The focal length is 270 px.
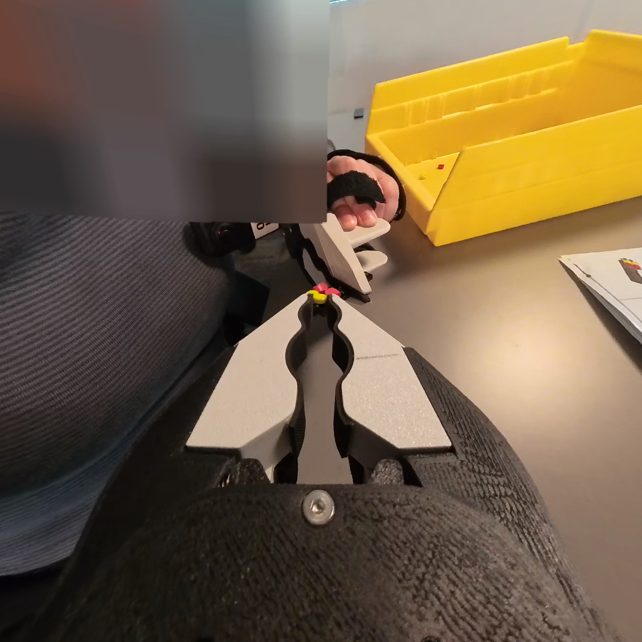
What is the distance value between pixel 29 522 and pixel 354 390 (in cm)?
30.3

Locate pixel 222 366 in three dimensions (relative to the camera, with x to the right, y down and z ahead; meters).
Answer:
(-0.032, 0.015, 0.088)

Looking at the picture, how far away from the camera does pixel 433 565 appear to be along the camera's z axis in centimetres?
4.3

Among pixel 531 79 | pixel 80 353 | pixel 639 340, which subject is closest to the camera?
pixel 80 353

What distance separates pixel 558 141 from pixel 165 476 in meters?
0.322

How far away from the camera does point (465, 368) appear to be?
0.209m

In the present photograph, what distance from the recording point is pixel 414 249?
11.69 inches

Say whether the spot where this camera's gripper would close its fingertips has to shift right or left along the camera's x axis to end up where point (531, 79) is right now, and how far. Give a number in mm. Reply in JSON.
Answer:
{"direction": "right", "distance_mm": 275}

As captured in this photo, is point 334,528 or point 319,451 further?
point 319,451

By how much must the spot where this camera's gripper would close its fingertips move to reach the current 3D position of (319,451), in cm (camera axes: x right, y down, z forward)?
(-0.1, 10.5, 3.5)

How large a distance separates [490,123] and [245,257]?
1.557ft

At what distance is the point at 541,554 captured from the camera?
0.047 m

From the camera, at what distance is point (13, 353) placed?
14.3cm

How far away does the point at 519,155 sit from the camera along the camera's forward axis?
8.50 inches

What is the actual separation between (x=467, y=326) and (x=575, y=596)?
209 mm

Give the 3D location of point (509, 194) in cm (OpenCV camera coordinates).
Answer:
(17.4, -11.7, 24.9)

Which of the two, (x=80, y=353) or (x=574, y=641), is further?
(x=80, y=353)

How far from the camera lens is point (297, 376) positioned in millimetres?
219

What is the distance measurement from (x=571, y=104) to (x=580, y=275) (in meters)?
0.306

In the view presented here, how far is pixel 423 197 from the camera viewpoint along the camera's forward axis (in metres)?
0.263

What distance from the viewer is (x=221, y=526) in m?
0.048

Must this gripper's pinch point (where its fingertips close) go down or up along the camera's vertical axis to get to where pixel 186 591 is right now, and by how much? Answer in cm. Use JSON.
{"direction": "down", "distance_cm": 5.4}

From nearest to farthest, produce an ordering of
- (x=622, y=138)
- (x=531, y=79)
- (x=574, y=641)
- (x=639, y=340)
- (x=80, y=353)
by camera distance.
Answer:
(x=574, y=641) → (x=80, y=353) → (x=639, y=340) → (x=622, y=138) → (x=531, y=79)

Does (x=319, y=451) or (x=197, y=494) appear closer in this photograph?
(x=197, y=494)

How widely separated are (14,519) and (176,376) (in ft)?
0.478

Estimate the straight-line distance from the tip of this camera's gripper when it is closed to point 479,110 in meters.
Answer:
0.405

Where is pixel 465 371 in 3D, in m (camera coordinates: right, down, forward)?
(0.111, 0.039, 0.208)
